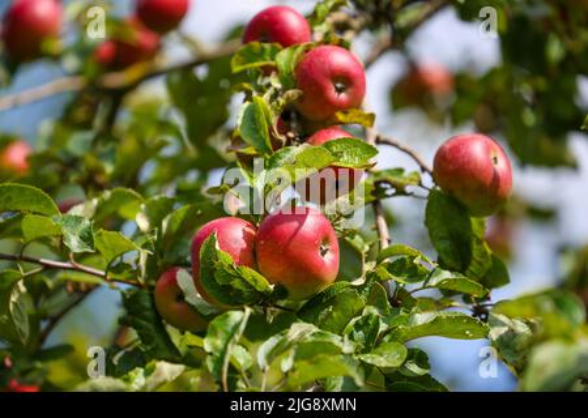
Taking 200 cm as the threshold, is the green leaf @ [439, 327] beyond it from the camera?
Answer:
No.
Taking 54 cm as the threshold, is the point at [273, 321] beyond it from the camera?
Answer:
Yes.
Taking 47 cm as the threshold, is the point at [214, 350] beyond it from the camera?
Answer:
Yes.
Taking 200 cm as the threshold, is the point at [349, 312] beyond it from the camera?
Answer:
No.
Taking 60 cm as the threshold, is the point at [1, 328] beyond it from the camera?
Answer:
Yes.
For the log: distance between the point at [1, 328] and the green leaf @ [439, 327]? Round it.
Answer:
40 cm.
